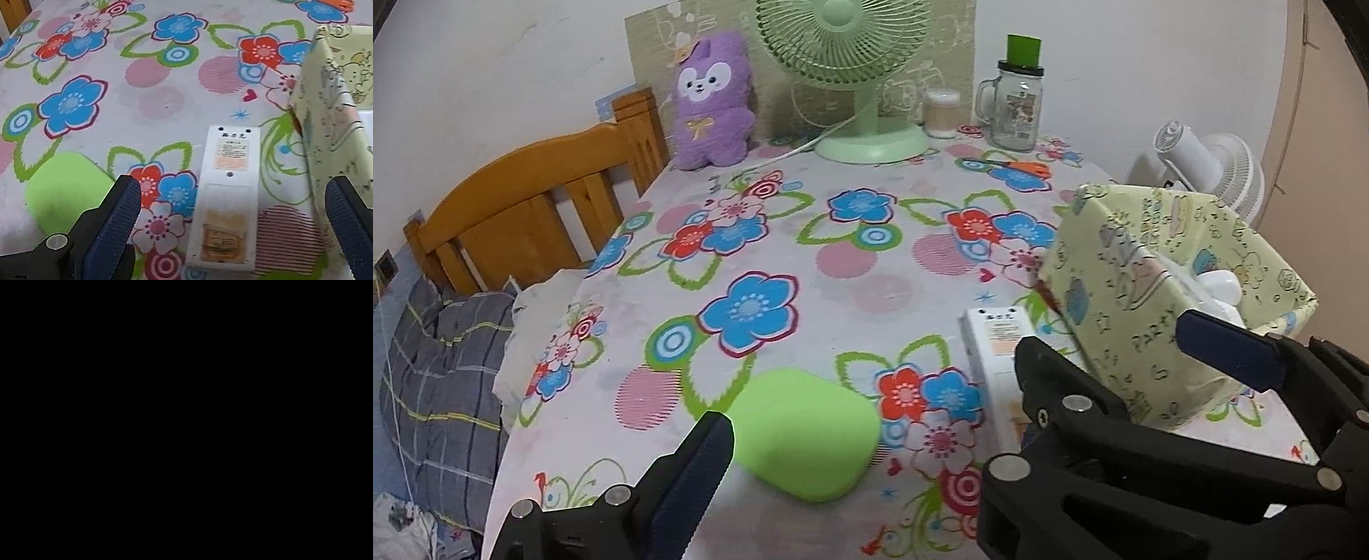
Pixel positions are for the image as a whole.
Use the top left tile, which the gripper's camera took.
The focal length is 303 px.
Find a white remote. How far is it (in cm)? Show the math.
Pixel: (227, 198)
Opposite edges: (196, 196), (258, 200)
Span in the image = √((258 - 196)² + (200 - 196)²) = 62 px
Physical span ≈ 4.4 cm
Distance from the camera = focal length · physical span / span in the image = 303 · 4.4 / 62 = 21.5 cm
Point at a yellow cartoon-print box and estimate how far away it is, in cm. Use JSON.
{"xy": [338, 109], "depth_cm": 16.6}
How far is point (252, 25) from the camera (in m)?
0.406
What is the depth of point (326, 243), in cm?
19.2
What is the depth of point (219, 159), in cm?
22.9
